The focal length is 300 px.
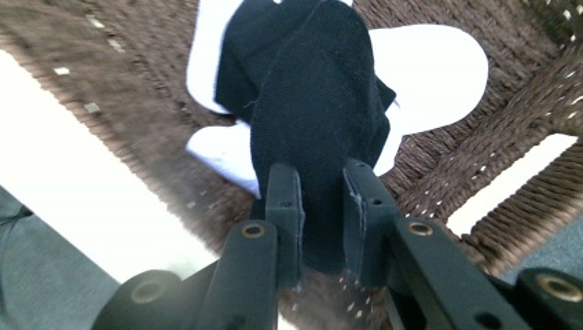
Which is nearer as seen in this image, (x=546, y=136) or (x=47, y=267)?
(x=546, y=136)

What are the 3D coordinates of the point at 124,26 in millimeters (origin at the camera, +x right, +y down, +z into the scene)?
(-128, -106, 228)

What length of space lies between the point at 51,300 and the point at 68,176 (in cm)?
21.8

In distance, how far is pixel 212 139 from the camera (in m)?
0.19

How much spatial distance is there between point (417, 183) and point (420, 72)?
0.09 meters

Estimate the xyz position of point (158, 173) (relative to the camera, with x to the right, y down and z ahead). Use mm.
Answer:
(-65, 5, 146)

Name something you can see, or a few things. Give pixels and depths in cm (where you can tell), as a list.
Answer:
- white socks [426, 69]: 22.1 cm
- black sock [321, 103]

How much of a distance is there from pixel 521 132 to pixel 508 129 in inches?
0.52

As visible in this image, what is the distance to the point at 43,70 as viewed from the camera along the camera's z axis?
13.3cm

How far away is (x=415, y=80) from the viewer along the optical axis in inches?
8.81

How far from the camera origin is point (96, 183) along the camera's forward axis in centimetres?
26.7

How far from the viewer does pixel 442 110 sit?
0.23 meters

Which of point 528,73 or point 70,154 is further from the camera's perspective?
point 70,154

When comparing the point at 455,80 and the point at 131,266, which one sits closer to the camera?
the point at 455,80

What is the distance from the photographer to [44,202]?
27.1 centimetres

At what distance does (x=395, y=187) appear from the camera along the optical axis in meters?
0.25

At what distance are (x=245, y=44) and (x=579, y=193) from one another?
0.645ft

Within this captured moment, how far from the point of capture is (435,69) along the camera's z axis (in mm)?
220
